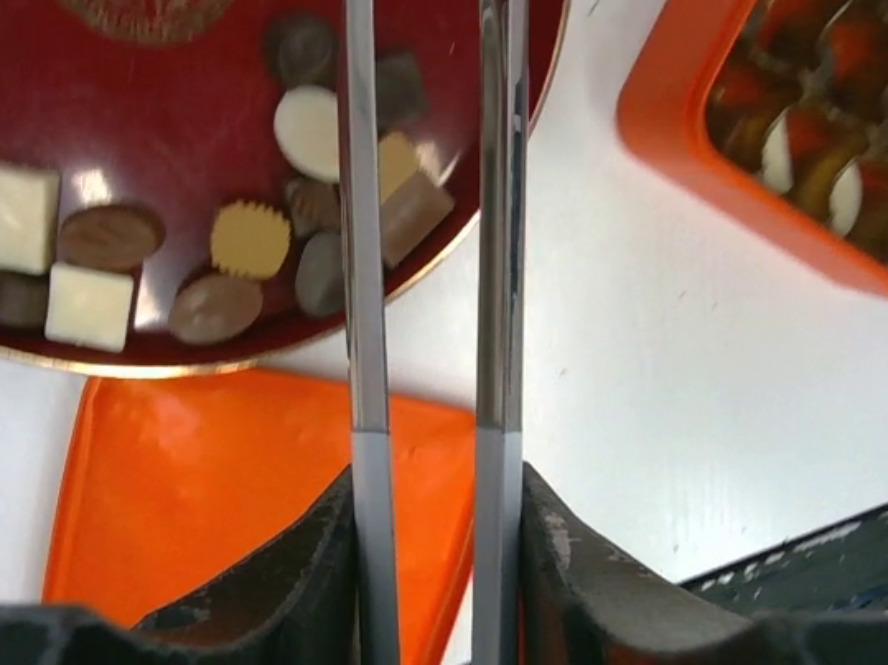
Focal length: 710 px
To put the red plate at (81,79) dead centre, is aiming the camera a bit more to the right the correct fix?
no
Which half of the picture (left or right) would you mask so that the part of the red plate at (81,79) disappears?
left
